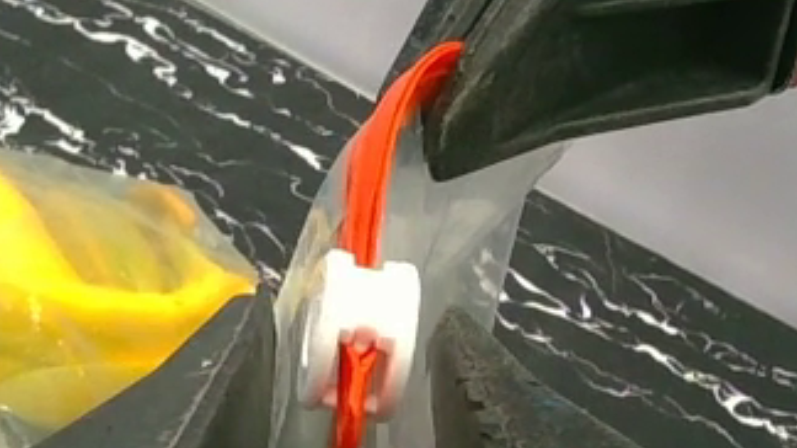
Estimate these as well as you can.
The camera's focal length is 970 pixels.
[request] Tell me the gap between the fingertips and the white slider at <367, 308>.
[reply] around 15 millimeters
